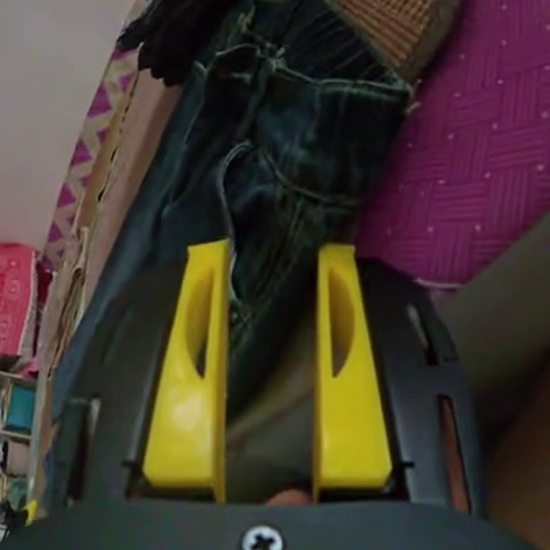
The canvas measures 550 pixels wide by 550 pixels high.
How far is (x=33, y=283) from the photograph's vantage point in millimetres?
3495

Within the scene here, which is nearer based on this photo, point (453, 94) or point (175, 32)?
point (453, 94)

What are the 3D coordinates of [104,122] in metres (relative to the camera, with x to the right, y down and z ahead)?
(-1.394, -1.229, 2.802)

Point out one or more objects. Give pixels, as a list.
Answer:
- jeans (272,139)

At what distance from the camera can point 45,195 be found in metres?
3.220

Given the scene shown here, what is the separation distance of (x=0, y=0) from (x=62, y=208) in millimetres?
1976

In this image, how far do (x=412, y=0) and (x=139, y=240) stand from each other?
627 millimetres

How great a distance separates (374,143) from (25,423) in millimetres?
4192

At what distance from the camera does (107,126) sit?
2.834 m

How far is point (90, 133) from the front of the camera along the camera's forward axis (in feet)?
9.357

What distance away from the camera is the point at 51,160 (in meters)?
2.966

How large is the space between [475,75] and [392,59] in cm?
7.1

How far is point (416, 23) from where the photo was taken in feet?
0.773

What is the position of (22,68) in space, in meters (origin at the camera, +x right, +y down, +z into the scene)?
(-1.946, -1.549, 2.307)

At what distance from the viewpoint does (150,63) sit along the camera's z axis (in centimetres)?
75.9

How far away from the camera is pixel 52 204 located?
329.9cm
